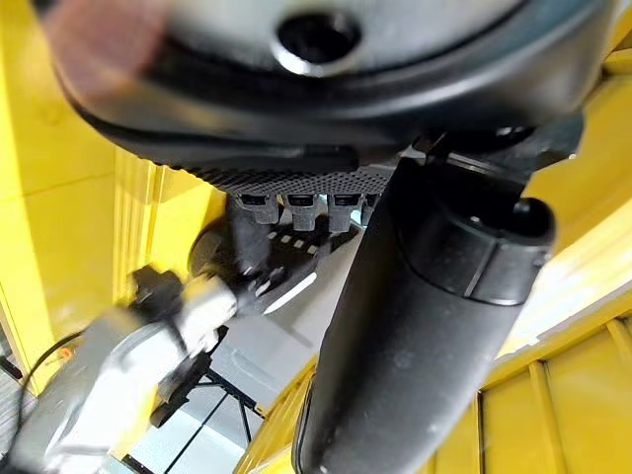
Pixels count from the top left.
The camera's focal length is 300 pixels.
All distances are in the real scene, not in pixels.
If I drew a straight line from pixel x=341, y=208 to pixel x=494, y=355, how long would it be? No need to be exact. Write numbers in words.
seventy-three millimetres

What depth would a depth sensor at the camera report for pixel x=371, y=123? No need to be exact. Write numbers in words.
fifty-one millimetres

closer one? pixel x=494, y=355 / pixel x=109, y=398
pixel x=494, y=355

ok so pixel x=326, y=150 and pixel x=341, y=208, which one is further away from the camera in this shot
pixel x=341, y=208

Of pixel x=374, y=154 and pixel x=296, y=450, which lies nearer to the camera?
pixel x=374, y=154

